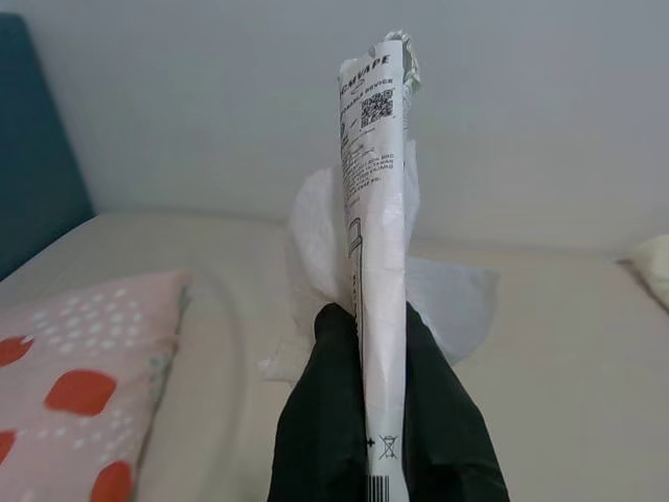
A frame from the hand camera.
Find how much deeper point (122, 60) is than point (393, 74) in this image. Tell me briefly.
Along the optical axis, point (122, 60) is offset behind point (393, 74) by 74.7cm.
is point (7, 368) closer than 21cm to the camera
Yes or no?
no
Could you estimate how far point (396, 362) is from the camera? Tell me briefly.
Looking through the camera, point (396, 362) is about 6.9cm away.
